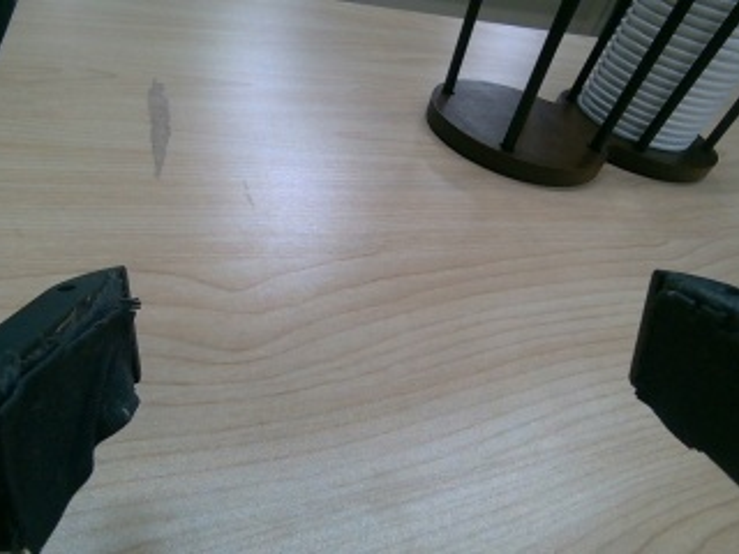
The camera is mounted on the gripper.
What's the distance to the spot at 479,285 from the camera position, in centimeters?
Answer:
19.7 cm
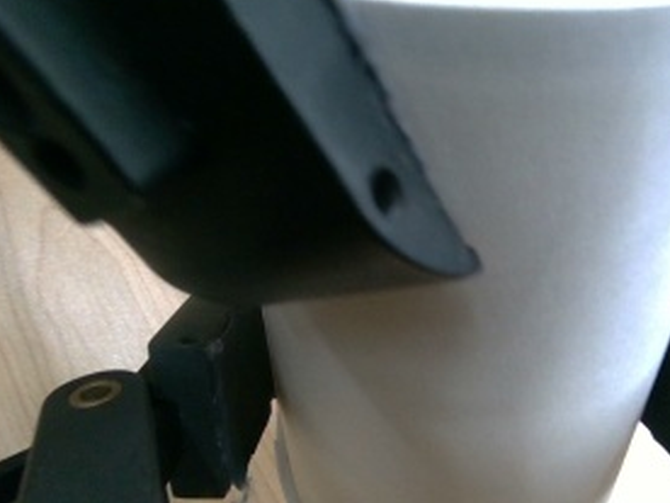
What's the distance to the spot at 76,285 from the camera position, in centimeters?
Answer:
15.2 cm
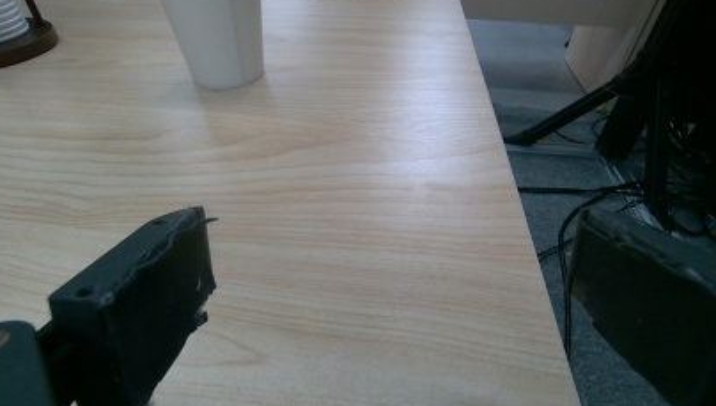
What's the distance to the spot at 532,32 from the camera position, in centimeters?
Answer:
228.7 cm
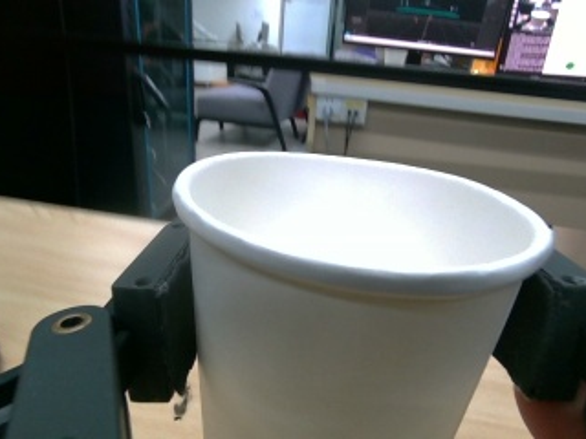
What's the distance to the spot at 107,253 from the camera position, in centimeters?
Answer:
34.2 cm
